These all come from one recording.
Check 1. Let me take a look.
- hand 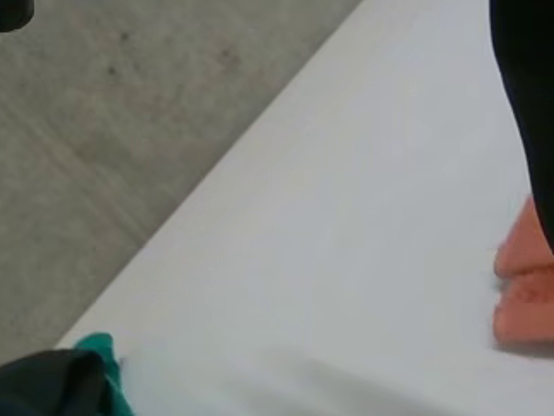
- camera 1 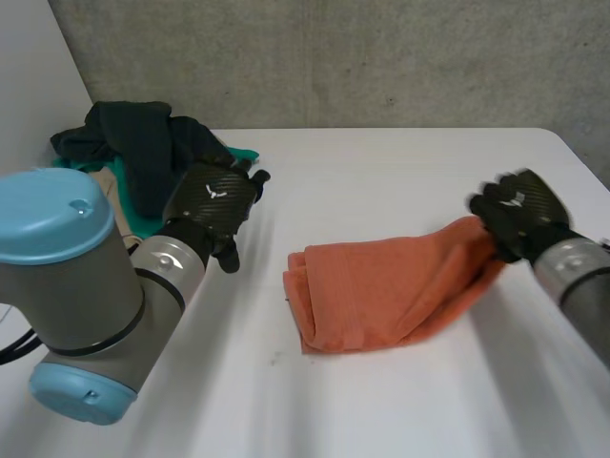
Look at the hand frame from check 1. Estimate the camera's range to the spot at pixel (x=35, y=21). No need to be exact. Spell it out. six hundred forty-six millimetres
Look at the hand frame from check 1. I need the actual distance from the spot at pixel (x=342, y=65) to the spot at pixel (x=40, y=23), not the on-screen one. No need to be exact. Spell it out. three hundred nine millimetres
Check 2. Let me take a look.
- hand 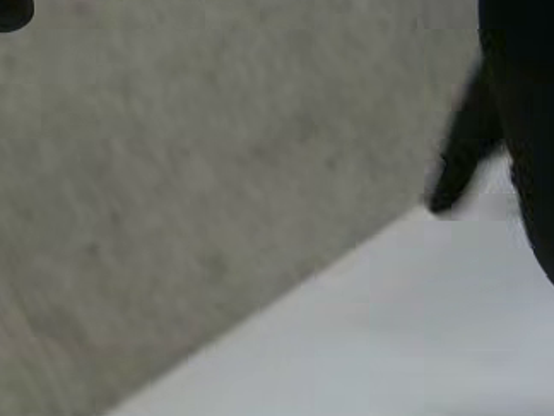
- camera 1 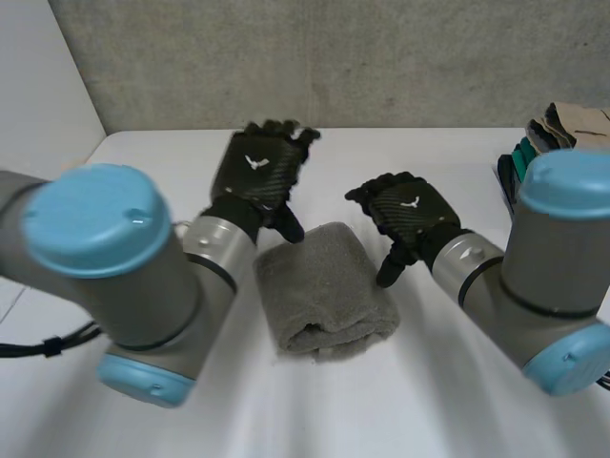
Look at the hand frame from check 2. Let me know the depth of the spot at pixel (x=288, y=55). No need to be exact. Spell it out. eight hundred eight millimetres
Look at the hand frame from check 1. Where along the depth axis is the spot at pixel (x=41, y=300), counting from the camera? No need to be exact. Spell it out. six hundred fifty-six millimetres
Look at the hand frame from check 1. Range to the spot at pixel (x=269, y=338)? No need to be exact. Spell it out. four hundred eight millimetres
